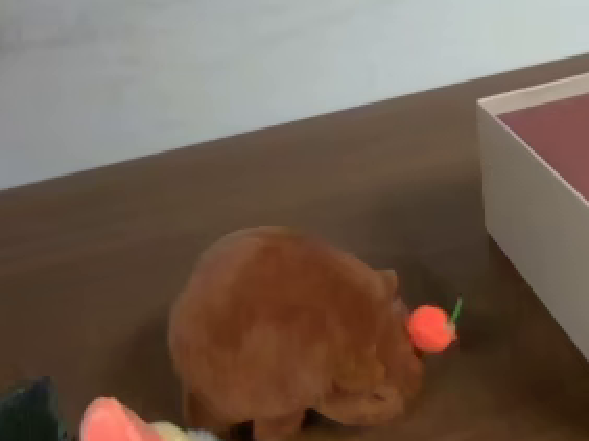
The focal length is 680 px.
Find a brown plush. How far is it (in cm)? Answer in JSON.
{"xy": [289, 316], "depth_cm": 28.3}
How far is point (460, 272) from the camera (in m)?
0.405
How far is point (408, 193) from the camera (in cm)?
49.3
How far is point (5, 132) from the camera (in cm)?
56.2
